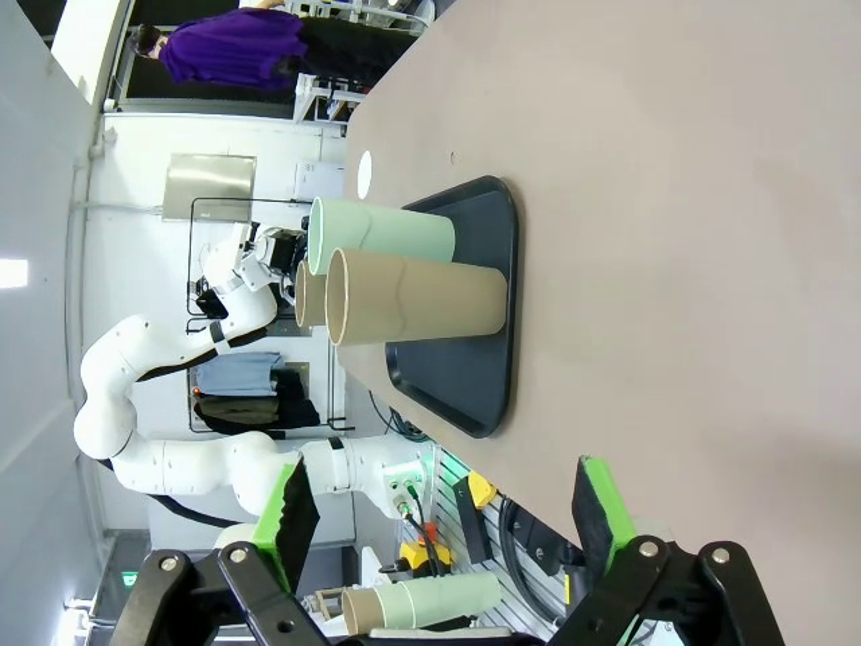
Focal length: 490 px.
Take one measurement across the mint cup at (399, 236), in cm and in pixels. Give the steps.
Physical size ≈ 16.9 cm
Endpoints: (308, 236), (455, 236)
Size in pixels = 455 - 308 = 147 px
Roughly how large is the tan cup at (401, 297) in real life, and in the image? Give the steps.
Physical size ≈ 16.9 cm
Endpoints: (326, 297), (506, 297)
Size in pixels = 506 - 326 = 180 px
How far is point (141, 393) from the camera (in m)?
3.802
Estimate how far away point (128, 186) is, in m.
3.538
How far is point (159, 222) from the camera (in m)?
3.665
